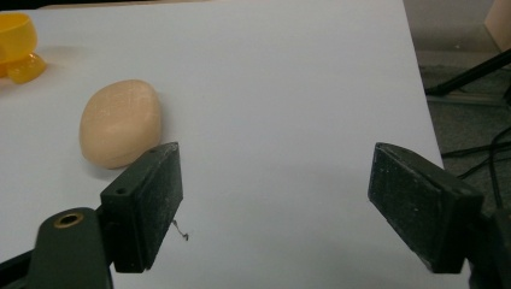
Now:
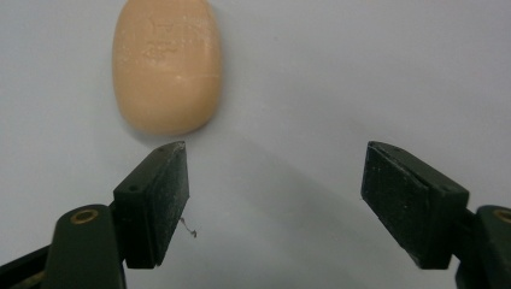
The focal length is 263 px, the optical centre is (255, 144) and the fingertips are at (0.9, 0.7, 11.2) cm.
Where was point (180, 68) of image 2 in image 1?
[128, 114]
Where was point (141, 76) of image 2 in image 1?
[99, 124]
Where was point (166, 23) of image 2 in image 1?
[118, 94]
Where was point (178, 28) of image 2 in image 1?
[127, 94]
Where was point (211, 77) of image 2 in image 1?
[152, 116]
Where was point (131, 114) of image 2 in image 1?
[91, 151]
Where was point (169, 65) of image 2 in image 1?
[119, 114]
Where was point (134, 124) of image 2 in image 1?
[94, 161]
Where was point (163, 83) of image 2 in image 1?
[115, 124]
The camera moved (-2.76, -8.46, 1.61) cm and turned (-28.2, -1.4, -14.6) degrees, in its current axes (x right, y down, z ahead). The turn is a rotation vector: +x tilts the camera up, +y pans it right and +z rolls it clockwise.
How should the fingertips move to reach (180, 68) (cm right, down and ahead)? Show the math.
Same point in image 1: (128, 114)
Lens distortion: small
With the camera's turn undone = (128, 114) rotated by (28.2, 1.4, 14.6) degrees = (139, -77)
Disparity in y = -77 - 68 = -145 px
Pixels from centre = -77 - 144 = -221 px
Depth = (focal length * move down - pixels from centre * move ahead) / disparity = (263 * (-8.46) - (-221) * 1.61) / (-145) = (-2224.98 - (-355.81)) / (-145) = -1869.17 / (-145) = 12.9 cm
Right of the camera = (x - centre x) * depth / focal length = (180 - 255) * 12.9 / 263 = -3.7 cm
Down from the camera = (y - centre y) * depth / focal length = (68 - 144) * 12.9 / 263 = -3.7 cm
Offset = (right, down, depth) - fingertips = (-3.7, -3.7, 12.9) - (0.9, 0.7, 11.2) = (-4.6, -4.4, 1.7) cm
Between the fingers? no
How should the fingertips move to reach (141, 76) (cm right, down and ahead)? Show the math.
Same point in image 1: (99, 124)
Lens distortion: small
With the camera's turn undone = (99, 124) rotated by (28.2, 1.4, 14.6) degrees = (104, -72)
Disparity in y = -72 - 76 = -148 px
Pixels from centre = -72 - 144 = -216 px
Depth = (focal length * move down - pixels from centre * move ahead) / disparity = (263 * (-8.46) - (-216) * 1.61) / (-148) = (-2224.98 - (-347.76)) / (-148) = -1877.22 / (-148) = 12.7 cm
Right of the camera = (x - centre x) * depth / focal length = (141 - 255) * 12.7 / 263 = -5.5 cm
Down from the camera = (y - centre y) * depth / focal length = (76 - 144) * 12.7 / 263 = -3.3 cm
Offset = (right, down, depth) - fingertips = (-5.5, -3.3, 12.7) - (0.9, 0.7, 11.2) = (-6.4, -4.0, 1.5) cm
Between the fingers? no
